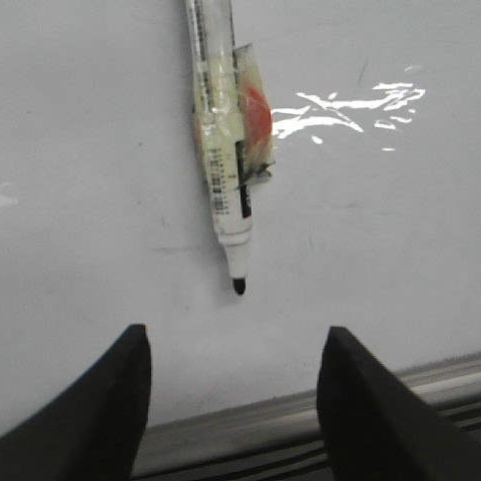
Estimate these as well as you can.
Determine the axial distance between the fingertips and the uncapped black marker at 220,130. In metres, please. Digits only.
0.070
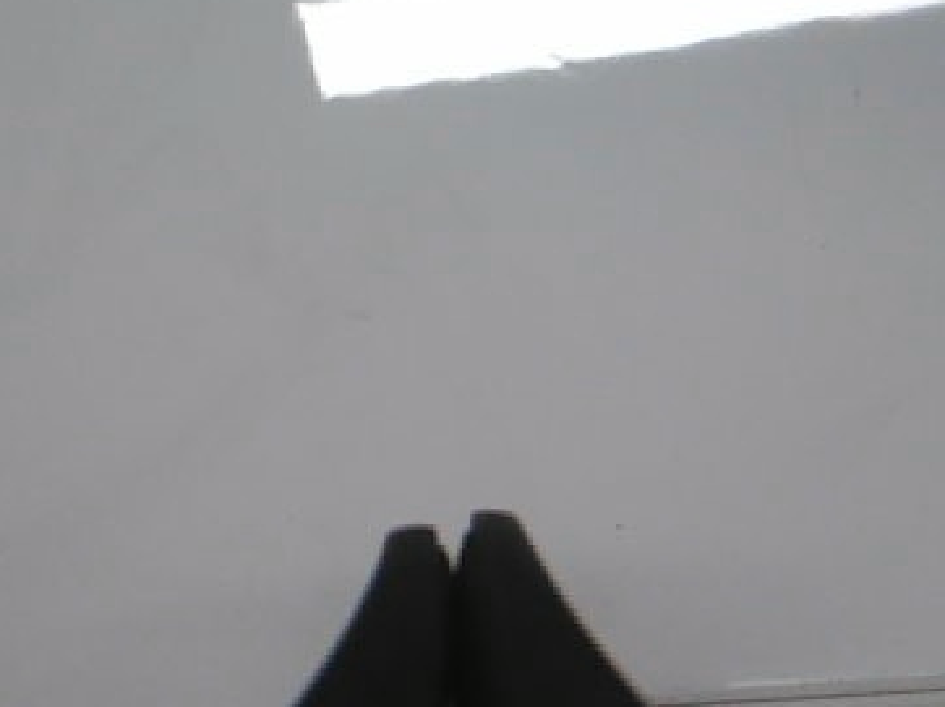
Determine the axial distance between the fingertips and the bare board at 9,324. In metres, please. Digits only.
0.182
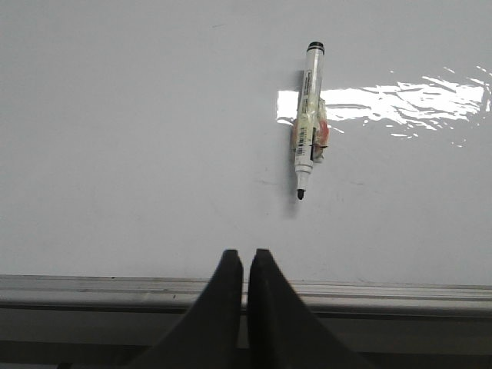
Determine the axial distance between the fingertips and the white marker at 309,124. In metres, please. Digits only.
0.195
